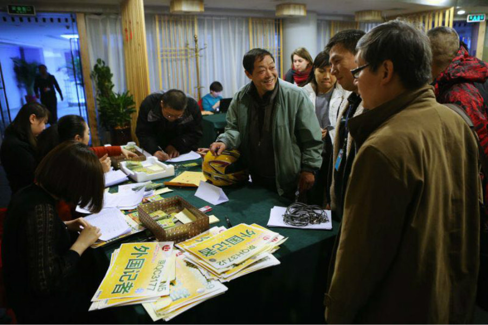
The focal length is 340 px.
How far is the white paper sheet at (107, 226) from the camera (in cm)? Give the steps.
Opposite edges: (83, 218), (131, 230)
Physical size ≈ 26.6 cm
Size in pixels = √((131 - 83)² + (230 - 218)²) = 49 px
Depth = focal length × physical size / size in pixels = 340 × 26.6 / 49 = 184.6 cm
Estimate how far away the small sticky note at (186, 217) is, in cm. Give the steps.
Opposite edges: (174, 216), (195, 218)
Physical size ≈ 11.7 cm
Size in pixels = √((195 - 174)² + (218 - 216)²) = 21 px
Depth = focal length × physical size / size in pixels = 340 × 11.7 / 21 = 189.4 cm
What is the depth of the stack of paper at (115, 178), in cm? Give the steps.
Opposite edges: (105, 185), (128, 178)
Physical size ≈ 18.2 cm
Size in pixels = √((128 - 105)² + (185 - 178)²) = 24 px
Depth = focal length × physical size / size in pixels = 340 × 18.2 / 24 = 257.8 cm
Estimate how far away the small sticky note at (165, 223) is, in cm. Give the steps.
Opposite edges: (157, 223), (173, 219)
Physical size ≈ 8.6 cm
Size in pixels = √((173 - 157)² + (223 - 219)²) = 16 px
Depth = focal length × physical size / size in pixels = 340 × 8.6 / 16 = 182.8 cm
